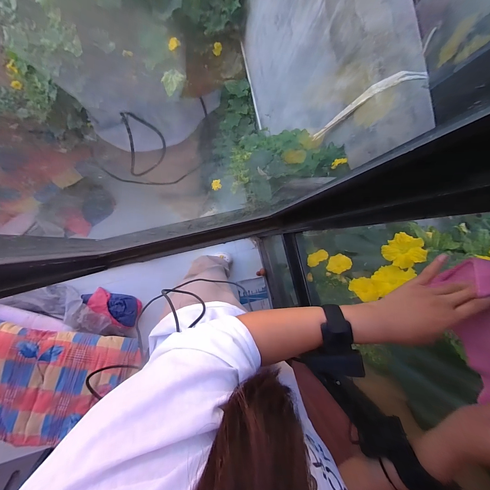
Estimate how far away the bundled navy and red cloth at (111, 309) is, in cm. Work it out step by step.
Opposite edges: (81, 296), (140, 312)
Physical size ~ 35.3 cm
Size in the image = sqrt((140 - 81)**2 + (312 - 296)**2) = 61 px
Focal length ~ 230 px
Depth = focal length * physical size / size in the image = 230 * 35.3 / 61 = 133.1 cm
